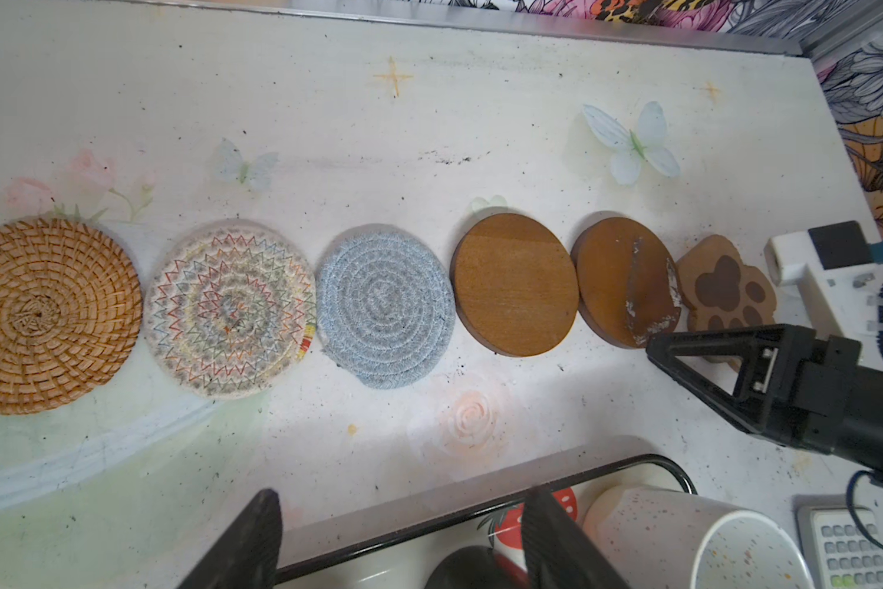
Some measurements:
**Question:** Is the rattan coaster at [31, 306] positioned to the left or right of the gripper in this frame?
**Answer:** left

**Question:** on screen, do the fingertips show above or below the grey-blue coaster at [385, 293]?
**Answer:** below

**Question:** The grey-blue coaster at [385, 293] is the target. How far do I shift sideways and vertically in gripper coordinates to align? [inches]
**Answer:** left by 0.4 inches; down by 1.8 inches

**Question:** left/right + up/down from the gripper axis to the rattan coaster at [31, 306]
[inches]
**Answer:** left by 8.4 inches; down by 1.0 inches

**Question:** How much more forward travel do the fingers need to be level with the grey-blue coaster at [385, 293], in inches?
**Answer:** approximately 7.6 inches

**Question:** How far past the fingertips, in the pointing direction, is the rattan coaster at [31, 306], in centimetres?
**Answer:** approximately 14.3 centimetres

